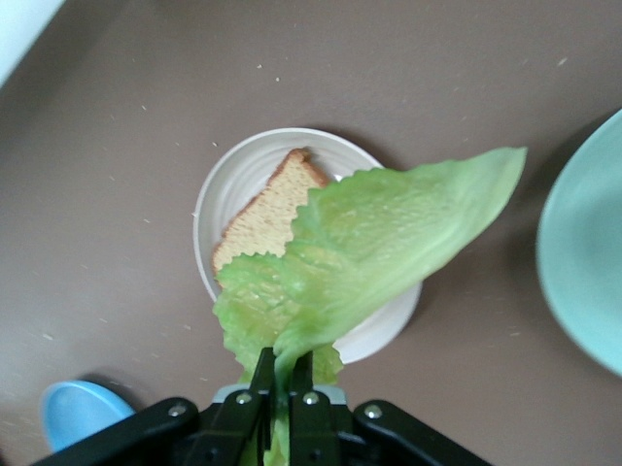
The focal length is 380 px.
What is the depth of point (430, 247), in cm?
14.7
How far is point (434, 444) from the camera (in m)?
0.10
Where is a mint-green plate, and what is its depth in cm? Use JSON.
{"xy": [579, 232], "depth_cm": 23.4}
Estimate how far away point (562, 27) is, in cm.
22.2
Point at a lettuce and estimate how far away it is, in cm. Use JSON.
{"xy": [381, 228], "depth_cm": 14.8}
